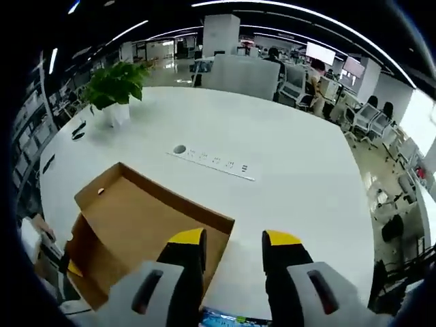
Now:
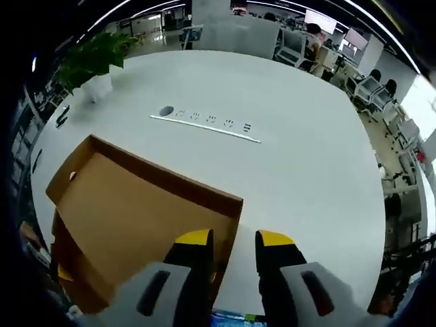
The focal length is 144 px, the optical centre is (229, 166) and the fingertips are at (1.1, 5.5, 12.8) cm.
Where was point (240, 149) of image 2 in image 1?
[238, 186]
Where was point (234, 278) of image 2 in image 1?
[223, 283]
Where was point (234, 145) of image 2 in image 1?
[234, 183]
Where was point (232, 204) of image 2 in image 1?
[226, 223]
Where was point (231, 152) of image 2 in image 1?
[230, 188]
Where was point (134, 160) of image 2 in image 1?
[155, 186]
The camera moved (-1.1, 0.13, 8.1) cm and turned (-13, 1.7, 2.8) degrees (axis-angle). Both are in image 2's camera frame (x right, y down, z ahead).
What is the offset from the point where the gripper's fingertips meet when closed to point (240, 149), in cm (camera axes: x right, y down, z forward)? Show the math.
Same point in image 1: (238, 186)
Lens distortion: small
With the camera's turn undone = (238, 186) rotated by (13, -1.7, -2.8) degrees = (234, 153)
Shift in x = 234 - 240 = -6 px, too small to triangulate
Depth by eye ≈ 28.1 cm
Right of the camera = (x - centre x) × depth / focal length = (240 - 229) × 28.1 / 144 = 2.1 cm
Down from the camera = (y - centre y) × depth / focal length = (149 - 166) × 28.1 / 144 = -3.3 cm
Offset = (right, down, depth) - fingertips = (2.1, -3.3, 28.1) - (1.1, 5.5, 12.8) = (1.0, -8.8, 15.3) cm
Would the fingertips close on that exact spot? no
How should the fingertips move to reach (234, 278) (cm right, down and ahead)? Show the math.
Same point in image 1: (223, 283)
Lens distortion: too large to triangulate
Depth by eye ≈ 16.9 cm
Right of the camera ≈ 0.6 cm
Down from the camera ≈ 17.1 cm
Offset = (right, down, depth) - fingertips = (0.6, 17.1, 16.9) - (1.1, 5.5, 12.8) = (-0.5, 11.6, 4.1) cm
Would the fingertips close on that exact spot? no
